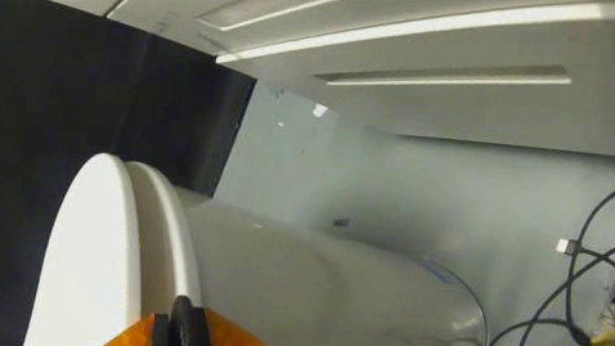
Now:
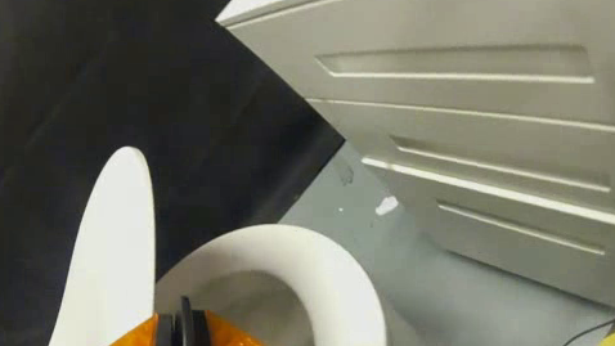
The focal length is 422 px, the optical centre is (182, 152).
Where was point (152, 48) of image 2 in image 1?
[23, 31]
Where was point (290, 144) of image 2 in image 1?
[210, 80]
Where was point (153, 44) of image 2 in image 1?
[23, 27]
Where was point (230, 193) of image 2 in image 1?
[168, 145]
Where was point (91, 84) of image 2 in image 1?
out of view
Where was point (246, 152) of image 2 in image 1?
[166, 102]
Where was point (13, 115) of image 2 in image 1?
out of view
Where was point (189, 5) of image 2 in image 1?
out of view
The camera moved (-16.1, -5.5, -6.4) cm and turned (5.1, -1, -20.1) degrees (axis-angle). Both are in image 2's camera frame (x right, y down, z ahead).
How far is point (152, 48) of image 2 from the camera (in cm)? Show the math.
Same point in image 1: (23, 31)
Lens distortion: too large to triangulate
Estimated depth ≈ 98.6 cm
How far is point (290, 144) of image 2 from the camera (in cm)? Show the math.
Same point in image 1: (210, 80)
Lens distortion: too large to triangulate
Estimated depth ≈ 117.8 cm
